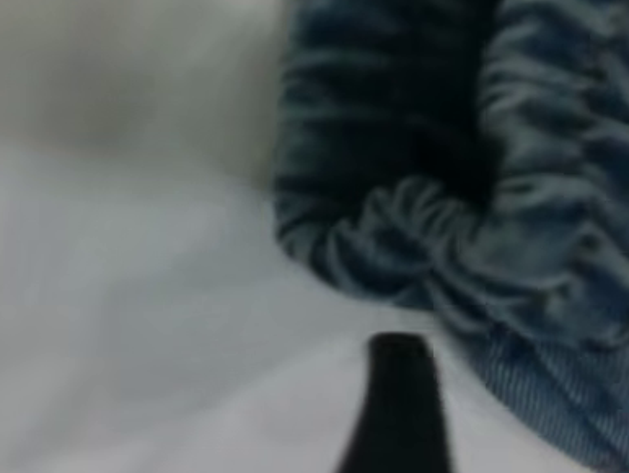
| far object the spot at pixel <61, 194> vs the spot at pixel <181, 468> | The spot at pixel <181, 468>. |
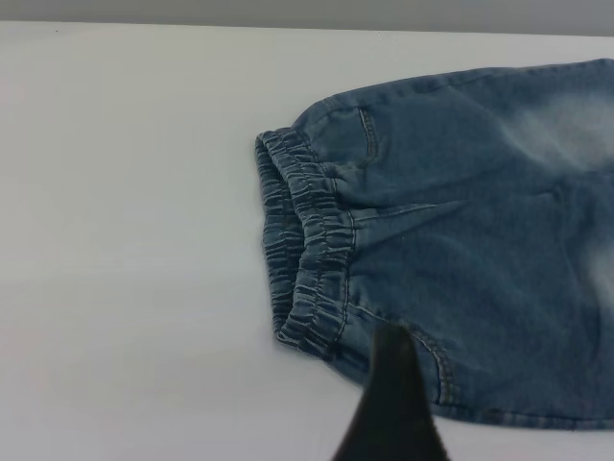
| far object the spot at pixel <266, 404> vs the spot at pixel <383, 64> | The spot at pixel <383, 64>. |
